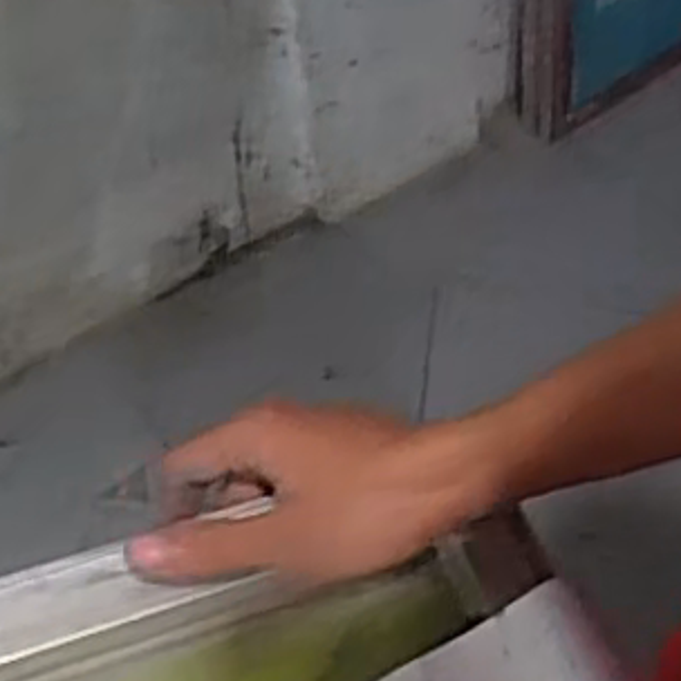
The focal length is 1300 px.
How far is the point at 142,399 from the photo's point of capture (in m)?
1.996

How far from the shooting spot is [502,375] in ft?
6.495

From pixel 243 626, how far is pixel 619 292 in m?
1.595

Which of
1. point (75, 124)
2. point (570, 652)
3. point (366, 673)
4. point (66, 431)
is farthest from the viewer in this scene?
point (66, 431)

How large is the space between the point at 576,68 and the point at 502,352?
44.3 centimetres

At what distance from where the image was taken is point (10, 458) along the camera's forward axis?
1932 millimetres

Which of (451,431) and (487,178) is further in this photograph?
(487,178)

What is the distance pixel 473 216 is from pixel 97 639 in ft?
5.023

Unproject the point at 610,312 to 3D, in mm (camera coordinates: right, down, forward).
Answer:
(430, -44, 2041)

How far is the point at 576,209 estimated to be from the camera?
2.021 metres

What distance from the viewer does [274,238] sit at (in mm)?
1915

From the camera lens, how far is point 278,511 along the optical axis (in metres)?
0.512

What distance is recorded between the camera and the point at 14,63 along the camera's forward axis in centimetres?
149.6

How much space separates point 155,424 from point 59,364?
0.709 feet

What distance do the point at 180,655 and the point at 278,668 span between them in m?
0.040

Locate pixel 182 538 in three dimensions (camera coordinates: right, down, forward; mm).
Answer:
(-59, 75, 507)

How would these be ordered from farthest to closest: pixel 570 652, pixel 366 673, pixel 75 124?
pixel 75 124, pixel 366 673, pixel 570 652

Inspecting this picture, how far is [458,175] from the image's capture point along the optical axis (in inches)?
77.57

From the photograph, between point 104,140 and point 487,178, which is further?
point 487,178

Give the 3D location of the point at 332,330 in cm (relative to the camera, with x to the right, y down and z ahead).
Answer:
(-1.1, -1.7, 206.9)

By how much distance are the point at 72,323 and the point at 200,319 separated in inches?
7.66

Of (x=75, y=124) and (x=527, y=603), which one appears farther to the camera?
(x=75, y=124)

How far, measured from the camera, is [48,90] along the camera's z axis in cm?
155.3
